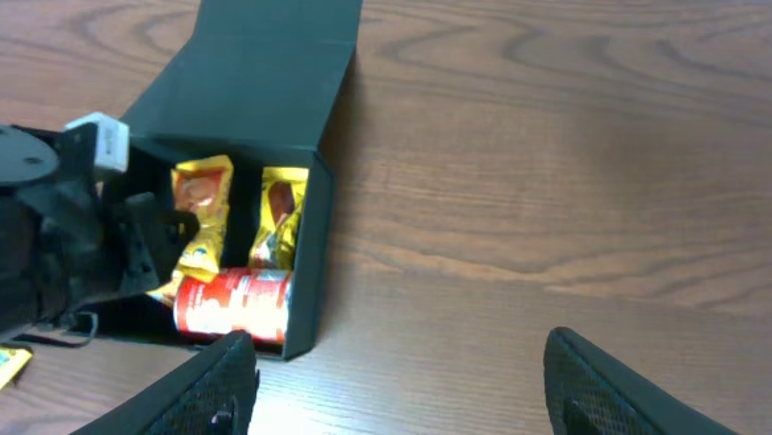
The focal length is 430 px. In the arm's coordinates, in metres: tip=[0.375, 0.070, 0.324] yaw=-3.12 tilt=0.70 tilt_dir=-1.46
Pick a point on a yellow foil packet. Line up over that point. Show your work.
Yellow foil packet: pixel (284, 180)
Going straight down, the gripper lands at: (421, 333)
Offset right in the picture: about -0.136 m
Offset up in the picture: about 0.148 m
Picture right, in the arm's axes = (cos(yaw), sin(yaw)) = (cos(-3.12), sin(-3.12)) = (-1.000, -0.022)
Picture up, in the arm's axes = (-sin(yaw), cos(yaw)) = (0.022, -1.000)
Move = offset right * picture right + offset up * picture up = -0.136 * (-1.000, -0.022) + 0.148 * (0.022, -1.000) = (0.139, -0.145) m
New position = tip + move = (0.375, 0.070) + (0.139, -0.145) = (0.514, -0.075) m
Length of the move = sqrt(0.139^2 + (-0.145)^2) = 0.201 m
Already lined up (within 0.02 m)? 0.201 >= 0.02, so no
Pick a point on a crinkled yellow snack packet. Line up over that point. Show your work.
Crinkled yellow snack packet: pixel (202, 176)
Going straight down, the gripper lands at: (421, 333)
Offset right in the picture: about -0.201 m
Offset up in the picture: about 0.139 m
Picture right, in the arm's axes = (cos(yaw), sin(yaw)) = (cos(-3.12), sin(-3.12)) = (-1.000, -0.022)
Picture up, in the arm's axes = (-sin(yaw), cos(yaw)) = (0.022, -1.000)
Move = offset right * picture right + offset up * picture up = -0.201 * (-1.000, -0.022) + 0.139 * (0.022, -1.000) = (0.204, -0.135) m
New position = tip + move = (0.375, 0.070) + (0.204, -0.135) = (0.579, -0.065) m
Length of the move = sqrt(0.204^2 + (-0.135)^2) = 0.245 m
Already lined up (within 0.02 m)? 0.245 >= 0.02, so no
